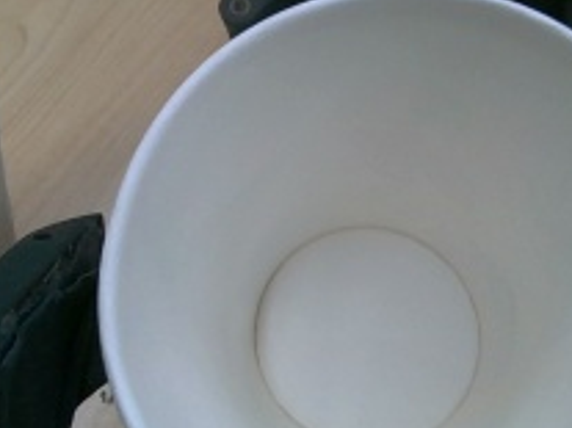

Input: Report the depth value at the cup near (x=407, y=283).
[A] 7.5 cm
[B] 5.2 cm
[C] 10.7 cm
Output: C
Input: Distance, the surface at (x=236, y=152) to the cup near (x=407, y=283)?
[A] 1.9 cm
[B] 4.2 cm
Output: B
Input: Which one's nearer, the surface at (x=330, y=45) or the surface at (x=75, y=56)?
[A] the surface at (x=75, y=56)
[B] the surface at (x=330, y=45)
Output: B
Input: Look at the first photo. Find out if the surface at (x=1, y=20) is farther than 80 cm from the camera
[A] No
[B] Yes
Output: A
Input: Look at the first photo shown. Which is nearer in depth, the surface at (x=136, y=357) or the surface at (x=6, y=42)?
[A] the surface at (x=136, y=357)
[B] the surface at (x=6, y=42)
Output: A
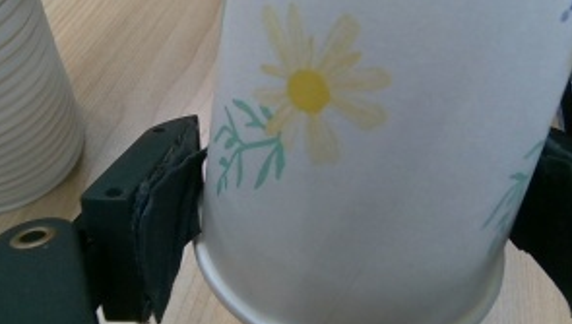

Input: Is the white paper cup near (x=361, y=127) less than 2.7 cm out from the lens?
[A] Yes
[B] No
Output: B
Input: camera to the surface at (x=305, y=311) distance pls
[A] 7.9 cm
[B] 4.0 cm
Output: A
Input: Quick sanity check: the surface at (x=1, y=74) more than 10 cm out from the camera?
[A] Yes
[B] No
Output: A
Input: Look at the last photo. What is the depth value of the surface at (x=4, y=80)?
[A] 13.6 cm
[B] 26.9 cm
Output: A
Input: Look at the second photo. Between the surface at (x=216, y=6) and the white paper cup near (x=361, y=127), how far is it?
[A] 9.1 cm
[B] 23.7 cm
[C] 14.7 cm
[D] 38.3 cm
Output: B
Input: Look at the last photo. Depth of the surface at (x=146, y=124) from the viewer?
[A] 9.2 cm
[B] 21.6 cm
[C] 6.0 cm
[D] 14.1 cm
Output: B
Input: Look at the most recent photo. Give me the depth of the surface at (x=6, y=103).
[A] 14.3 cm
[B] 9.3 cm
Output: A
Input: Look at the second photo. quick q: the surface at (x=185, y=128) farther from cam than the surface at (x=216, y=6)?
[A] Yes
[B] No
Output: B
